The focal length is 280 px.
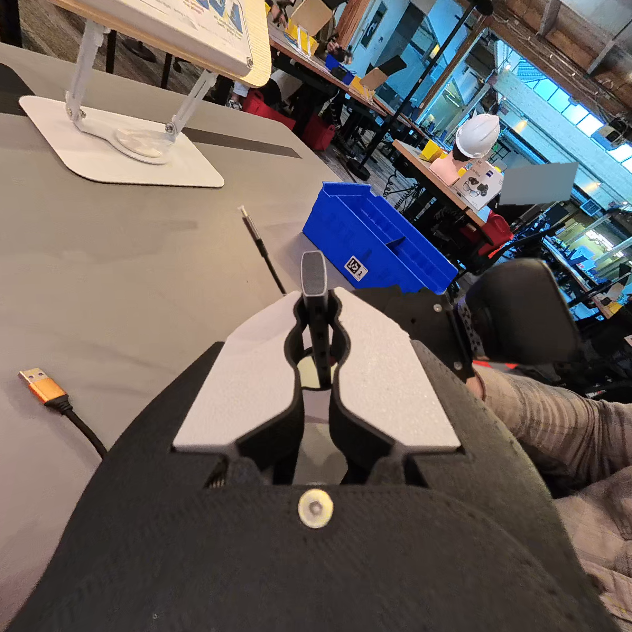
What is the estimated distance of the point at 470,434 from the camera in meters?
0.07

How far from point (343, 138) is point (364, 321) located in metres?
4.50

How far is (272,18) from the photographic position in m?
2.31

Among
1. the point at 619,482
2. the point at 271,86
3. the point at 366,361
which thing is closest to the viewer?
the point at 366,361

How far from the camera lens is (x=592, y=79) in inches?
192.05

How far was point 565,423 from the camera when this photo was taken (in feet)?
1.03

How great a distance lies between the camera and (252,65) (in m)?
0.39

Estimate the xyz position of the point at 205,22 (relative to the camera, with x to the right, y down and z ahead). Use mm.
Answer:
(-135, -359, 342)

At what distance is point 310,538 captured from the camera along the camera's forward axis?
1.79 inches

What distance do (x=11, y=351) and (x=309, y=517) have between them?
10.72 inches

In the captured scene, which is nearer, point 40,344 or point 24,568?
point 24,568

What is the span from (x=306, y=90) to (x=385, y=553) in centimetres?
375.1

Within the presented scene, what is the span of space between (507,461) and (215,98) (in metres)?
3.01

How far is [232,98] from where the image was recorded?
259.9 centimetres

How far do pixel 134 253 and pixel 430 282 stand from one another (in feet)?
1.84

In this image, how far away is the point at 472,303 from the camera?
145 millimetres

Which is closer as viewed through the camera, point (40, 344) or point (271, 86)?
point (40, 344)

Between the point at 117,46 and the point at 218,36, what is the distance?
2979mm

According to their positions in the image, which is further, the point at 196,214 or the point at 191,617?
the point at 196,214

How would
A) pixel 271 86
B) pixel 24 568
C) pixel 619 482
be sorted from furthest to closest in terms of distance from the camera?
1. pixel 271 86
2. pixel 619 482
3. pixel 24 568

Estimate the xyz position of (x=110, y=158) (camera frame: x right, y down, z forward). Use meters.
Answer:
(-0.278, -0.213, 0.380)

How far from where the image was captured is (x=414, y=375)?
8.0 cm

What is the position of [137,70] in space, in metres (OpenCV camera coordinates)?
(-1.370, -1.889, 2.152)
